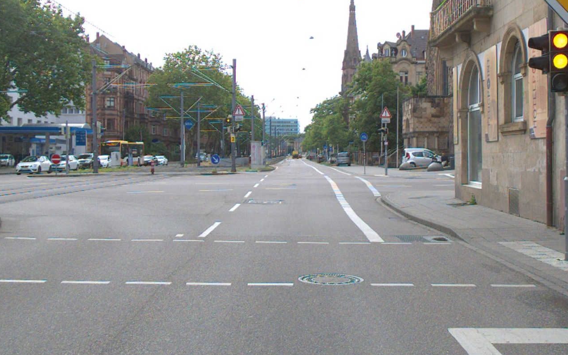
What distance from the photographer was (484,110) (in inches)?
722

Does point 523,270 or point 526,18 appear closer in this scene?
point 523,270

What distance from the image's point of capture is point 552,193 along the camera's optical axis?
1335cm

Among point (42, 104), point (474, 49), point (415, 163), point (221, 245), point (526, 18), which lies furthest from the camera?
point (42, 104)

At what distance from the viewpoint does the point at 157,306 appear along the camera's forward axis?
7.09 m

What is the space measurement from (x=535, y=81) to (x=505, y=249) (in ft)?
15.0

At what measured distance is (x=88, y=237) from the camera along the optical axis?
12575mm

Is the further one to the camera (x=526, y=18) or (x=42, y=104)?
(x=42, y=104)

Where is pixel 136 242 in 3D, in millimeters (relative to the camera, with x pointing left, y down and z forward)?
(2366, 999, 11702)

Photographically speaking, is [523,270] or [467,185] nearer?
[523,270]

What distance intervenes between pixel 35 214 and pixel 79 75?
62955mm

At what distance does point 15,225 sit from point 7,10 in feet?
192

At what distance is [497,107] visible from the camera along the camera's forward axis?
1714cm

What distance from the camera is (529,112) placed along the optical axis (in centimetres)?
1475

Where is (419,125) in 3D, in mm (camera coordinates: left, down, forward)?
(-13619, -4954, 71546)

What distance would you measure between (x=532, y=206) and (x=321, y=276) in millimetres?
7665

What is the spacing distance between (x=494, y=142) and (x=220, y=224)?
710 centimetres

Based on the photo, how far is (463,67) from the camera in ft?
66.7

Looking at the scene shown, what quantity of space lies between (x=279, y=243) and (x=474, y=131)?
10829 mm

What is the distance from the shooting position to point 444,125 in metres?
71.5

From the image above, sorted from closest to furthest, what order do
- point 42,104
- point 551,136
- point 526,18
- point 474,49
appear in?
point 551,136
point 526,18
point 474,49
point 42,104

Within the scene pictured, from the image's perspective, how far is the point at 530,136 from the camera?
14785 millimetres

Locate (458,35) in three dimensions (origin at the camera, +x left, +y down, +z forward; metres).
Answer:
(-4.82, -3.73, 19.52)
